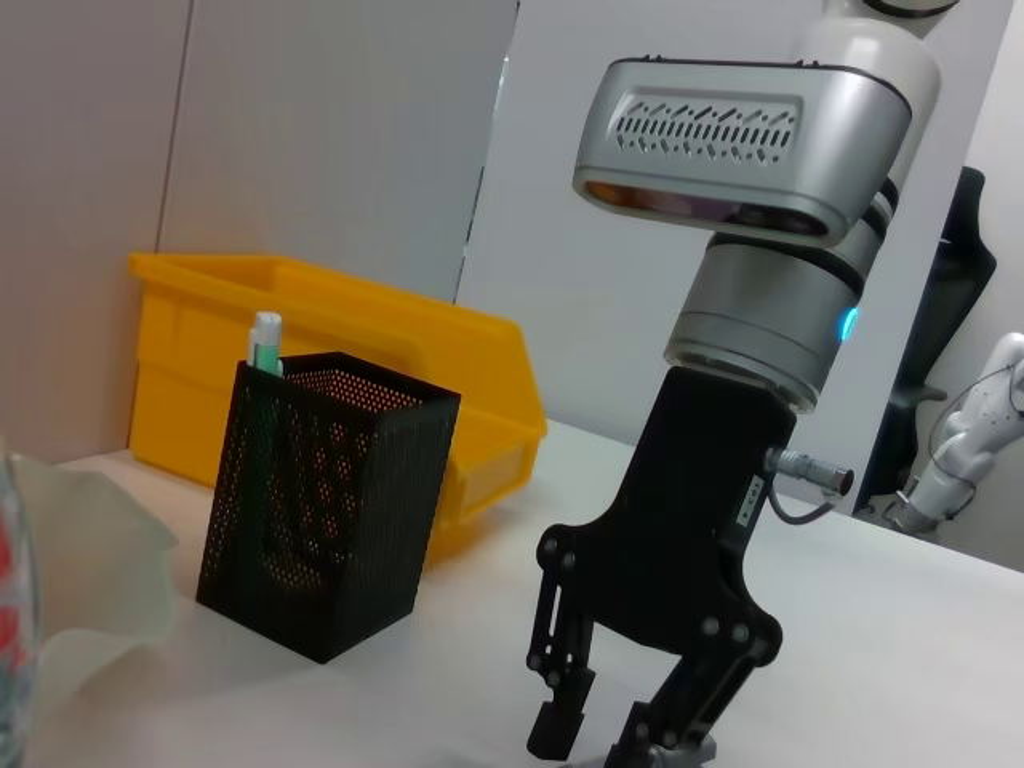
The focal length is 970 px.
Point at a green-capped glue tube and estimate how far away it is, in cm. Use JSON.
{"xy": [264, 341], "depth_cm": 41.4}
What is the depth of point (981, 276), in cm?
245.2
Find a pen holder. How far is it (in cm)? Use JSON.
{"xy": [328, 506], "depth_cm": 39.3}
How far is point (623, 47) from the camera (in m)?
0.86
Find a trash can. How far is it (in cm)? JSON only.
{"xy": [351, 344], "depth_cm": 49.7}
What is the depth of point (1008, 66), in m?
2.39
